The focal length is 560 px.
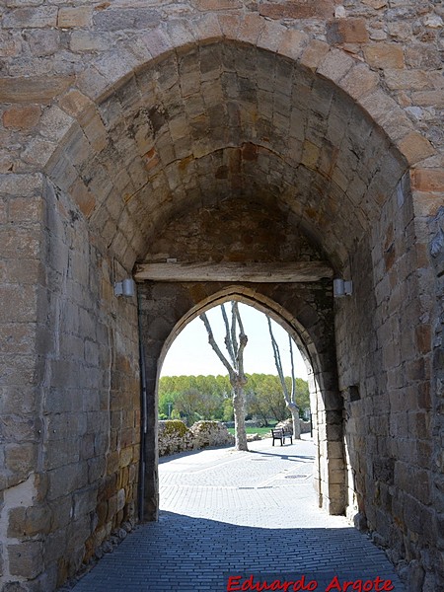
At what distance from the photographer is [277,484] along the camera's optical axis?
27.2ft

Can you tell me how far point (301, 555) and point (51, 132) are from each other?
11.1 feet

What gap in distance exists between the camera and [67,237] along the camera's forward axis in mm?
3578

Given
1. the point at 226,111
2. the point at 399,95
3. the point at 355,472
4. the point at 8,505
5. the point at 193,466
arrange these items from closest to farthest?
the point at 8,505 < the point at 399,95 < the point at 226,111 < the point at 355,472 < the point at 193,466

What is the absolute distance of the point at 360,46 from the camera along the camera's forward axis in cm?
349

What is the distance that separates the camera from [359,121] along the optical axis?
3549mm

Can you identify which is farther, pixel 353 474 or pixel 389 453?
pixel 353 474

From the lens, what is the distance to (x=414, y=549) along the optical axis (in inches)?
128

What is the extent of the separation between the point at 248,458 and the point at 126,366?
8265 millimetres

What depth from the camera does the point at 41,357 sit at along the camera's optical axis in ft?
10.1

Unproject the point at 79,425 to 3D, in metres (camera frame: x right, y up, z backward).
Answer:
(-0.93, -0.84, -3.62)

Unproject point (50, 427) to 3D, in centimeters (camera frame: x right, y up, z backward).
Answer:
(-96, -74, -313)

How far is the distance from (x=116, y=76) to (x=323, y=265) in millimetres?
3008

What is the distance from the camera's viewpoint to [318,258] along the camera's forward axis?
234 inches

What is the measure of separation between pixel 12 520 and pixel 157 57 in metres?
2.80

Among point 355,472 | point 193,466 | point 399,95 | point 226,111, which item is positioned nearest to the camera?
point 399,95

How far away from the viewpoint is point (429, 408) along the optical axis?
3.00 metres

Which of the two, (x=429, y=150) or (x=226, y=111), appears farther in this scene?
(x=226, y=111)

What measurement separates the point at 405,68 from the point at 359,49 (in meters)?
0.31

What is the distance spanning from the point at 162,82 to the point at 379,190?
1.63 metres

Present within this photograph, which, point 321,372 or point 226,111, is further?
point 321,372

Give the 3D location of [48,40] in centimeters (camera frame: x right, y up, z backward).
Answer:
(-109, 161, -352)

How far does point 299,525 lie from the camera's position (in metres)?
5.25
